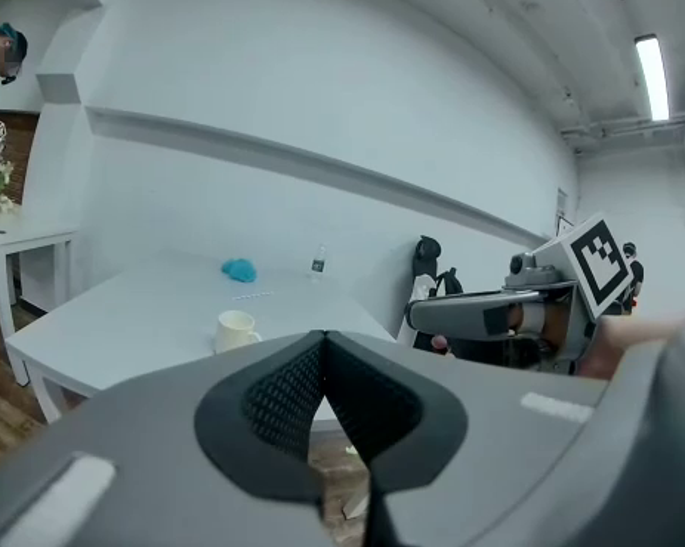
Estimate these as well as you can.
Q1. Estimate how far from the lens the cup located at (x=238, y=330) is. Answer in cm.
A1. 44.9

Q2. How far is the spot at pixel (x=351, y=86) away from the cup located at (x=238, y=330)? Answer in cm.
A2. 144.1

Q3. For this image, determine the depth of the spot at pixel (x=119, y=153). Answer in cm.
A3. 84.3

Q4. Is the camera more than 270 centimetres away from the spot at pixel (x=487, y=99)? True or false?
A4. false

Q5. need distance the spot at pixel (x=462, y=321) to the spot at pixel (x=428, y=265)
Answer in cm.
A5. 162.2

